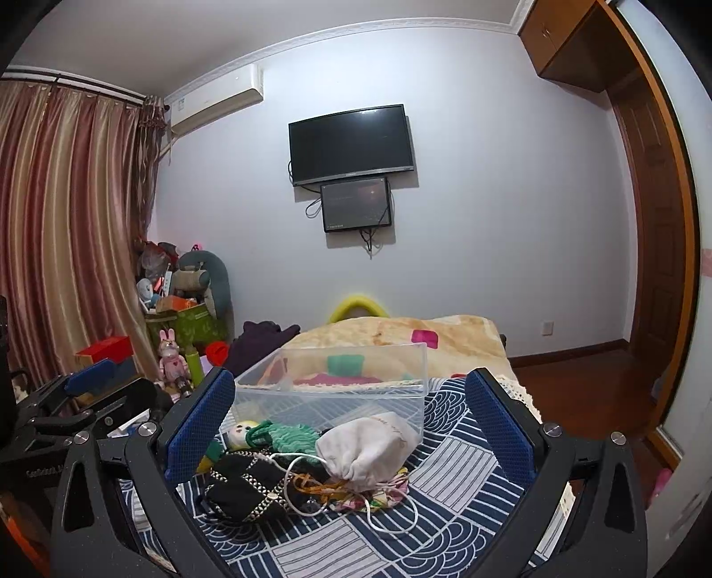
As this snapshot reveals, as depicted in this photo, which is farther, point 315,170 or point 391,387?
point 315,170

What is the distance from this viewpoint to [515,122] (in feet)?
4.085

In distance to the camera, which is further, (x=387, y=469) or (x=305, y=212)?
(x=305, y=212)

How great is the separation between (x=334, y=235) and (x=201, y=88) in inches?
64.31

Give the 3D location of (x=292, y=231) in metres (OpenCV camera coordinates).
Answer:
(-0.353, -0.399, 1.674)

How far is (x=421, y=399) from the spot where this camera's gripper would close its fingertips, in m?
0.162

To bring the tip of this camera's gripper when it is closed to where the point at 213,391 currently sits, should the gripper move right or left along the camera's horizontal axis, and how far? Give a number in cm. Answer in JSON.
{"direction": "left", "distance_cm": 5.2}

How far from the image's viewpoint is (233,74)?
137.3cm

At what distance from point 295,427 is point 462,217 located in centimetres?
151.2

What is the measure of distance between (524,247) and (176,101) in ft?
9.211

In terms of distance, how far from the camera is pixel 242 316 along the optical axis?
73.31 inches

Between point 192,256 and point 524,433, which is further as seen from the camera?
point 192,256

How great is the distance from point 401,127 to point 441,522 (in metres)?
1.677

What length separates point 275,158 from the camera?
159.1cm

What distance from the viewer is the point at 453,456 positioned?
233 mm

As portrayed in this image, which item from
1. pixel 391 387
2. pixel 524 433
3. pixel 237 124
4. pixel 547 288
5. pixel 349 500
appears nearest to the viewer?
pixel 524 433

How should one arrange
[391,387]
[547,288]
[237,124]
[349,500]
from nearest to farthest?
1. [349,500]
2. [391,387]
3. [547,288]
4. [237,124]

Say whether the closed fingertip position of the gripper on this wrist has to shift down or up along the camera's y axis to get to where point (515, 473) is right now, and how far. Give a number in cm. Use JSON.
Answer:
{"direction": "down", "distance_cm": 2.1}

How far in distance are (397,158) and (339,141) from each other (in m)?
0.359

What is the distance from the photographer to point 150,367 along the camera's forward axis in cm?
147.1

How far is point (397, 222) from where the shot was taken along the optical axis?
5.064 ft

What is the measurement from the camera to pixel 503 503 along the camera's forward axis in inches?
6.20

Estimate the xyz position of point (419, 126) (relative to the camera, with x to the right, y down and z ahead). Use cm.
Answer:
(42.8, -101.6, 138.6)

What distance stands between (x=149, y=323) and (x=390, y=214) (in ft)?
5.510

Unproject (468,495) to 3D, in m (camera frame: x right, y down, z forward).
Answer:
(0.108, 0.180, 0.182)

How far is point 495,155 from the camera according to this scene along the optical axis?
1333 mm

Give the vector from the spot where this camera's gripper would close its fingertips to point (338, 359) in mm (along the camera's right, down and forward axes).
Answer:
(-17, 69, 318)
